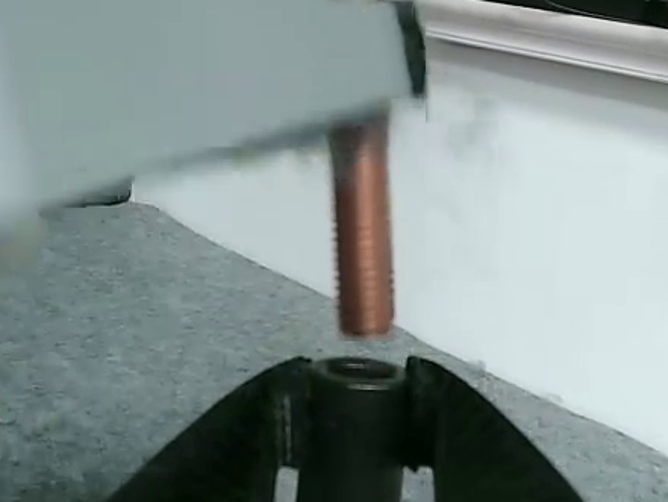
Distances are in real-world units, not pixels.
**Question:** how far away is point (465, 370) from point (40, 12)
Tell me briefly.
**Answer:** Point (40, 12) and point (465, 370) are 49.0 cm apart.

**Question:** What distance separates point (520, 246) from point (105, 240)? Tell me briefly.
**Answer:** distance from point (520, 246) to point (105, 240) is roughly 39.3 cm

**Question:** distance camera point (465, 370)
Use a full sentence.
**Answer:** From where the picture was taken, point (465, 370) is about 52.0 cm away.

**Question:** Compute the depth of point (641, 442) in camera coordinates. Tell me briefly.
**Answer:** Point (641, 442) sits 45.9 cm from the camera.

**Question:** What's the depth to point (162, 116)? Use a full sentence.
**Answer:** Relative to the camera, point (162, 116) sits at a depth of 6.7 cm.

